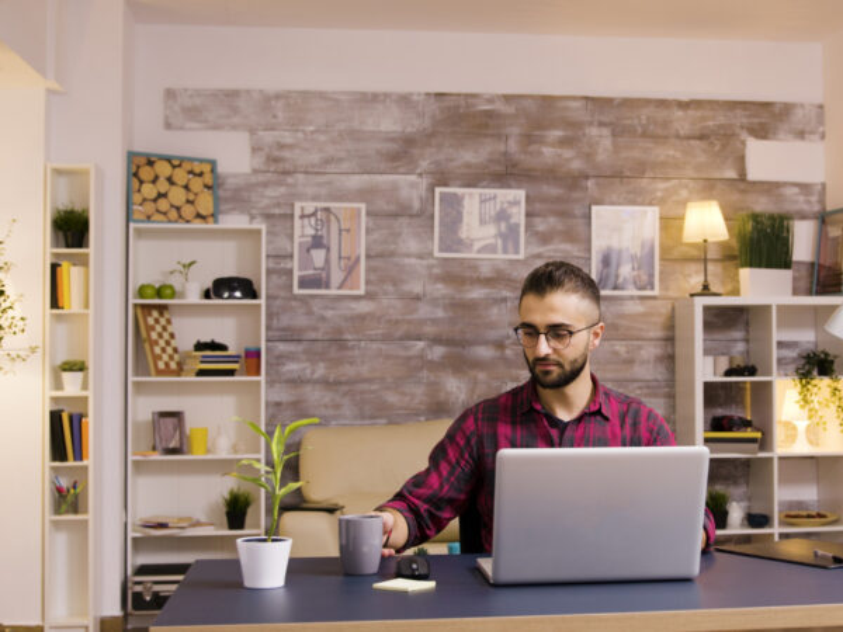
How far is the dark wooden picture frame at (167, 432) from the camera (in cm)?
513.3
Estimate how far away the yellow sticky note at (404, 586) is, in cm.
200.4
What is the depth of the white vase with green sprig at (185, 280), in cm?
517.4
